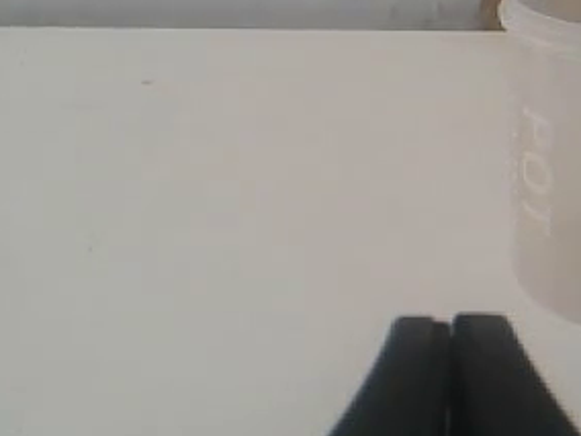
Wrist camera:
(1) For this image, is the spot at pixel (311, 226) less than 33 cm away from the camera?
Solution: no
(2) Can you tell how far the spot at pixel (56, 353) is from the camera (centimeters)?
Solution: 43.8 cm
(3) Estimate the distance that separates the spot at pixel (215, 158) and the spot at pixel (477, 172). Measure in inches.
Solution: 5.7 in
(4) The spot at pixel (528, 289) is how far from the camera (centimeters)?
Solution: 43.6 cm
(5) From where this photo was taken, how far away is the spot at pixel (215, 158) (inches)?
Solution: 22.2 in
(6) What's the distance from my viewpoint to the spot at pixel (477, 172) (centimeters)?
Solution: 52.9 cm
